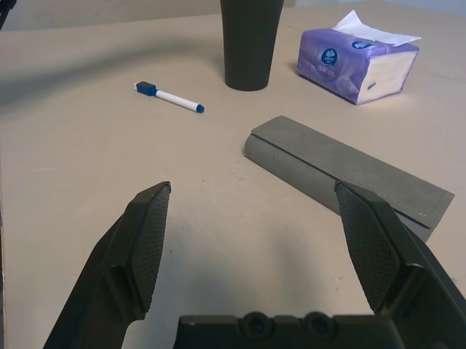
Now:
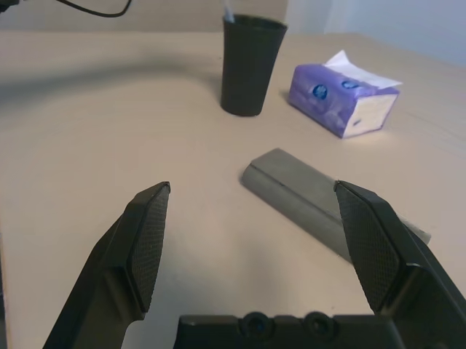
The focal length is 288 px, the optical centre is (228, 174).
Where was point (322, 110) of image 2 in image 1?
[332, 76]
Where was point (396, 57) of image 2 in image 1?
[419, 20]
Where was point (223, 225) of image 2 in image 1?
[224, 197]
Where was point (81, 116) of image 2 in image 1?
[83, 102]
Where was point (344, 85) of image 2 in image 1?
[354, 46]
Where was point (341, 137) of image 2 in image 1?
[355, 104]
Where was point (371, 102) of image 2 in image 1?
[386, 61]
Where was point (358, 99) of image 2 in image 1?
[371, 59]
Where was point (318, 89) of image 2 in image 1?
[327, 53]
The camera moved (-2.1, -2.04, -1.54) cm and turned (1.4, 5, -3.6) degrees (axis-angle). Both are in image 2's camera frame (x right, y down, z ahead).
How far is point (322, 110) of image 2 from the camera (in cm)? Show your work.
Match in image 1: (332, 76)
Lens distortion: small
Without the rotation = (332, 76) rotated by (-1.4, -5, 3.6) degrees = (309, 92)
Shift in y = 92 - 110 = -18 px
Pixels from centre = 92 - 174 = -82 px
Depth = (focal length * move down - pixels from centre * move ahead) / shift = (288 * (-2.04) - (-82) * (-1.54)) / (-18) = (-587.52 - 126.28) / (-18) = -713.8 / (-18) = 39.7 cm
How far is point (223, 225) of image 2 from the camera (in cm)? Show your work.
Match in image 1: (224, 197)
Lens distortion: small
Without the rotation = (224, 197) rotated by (-1.4, -5, 3.6) degrees = (197, 203)
Shift in x = 197 - 223 = -26 px
Pixels from centre = 197 - 228 = -31 px
Depth = (focal length * move right - pixels from centre * move ahead) / shift = (288 * (-2.1) - (-31) * (-1.54)) / (-26) = (-604.8 - 47.74) / (-26) = -652.54 / (-26) = 25.1 cm
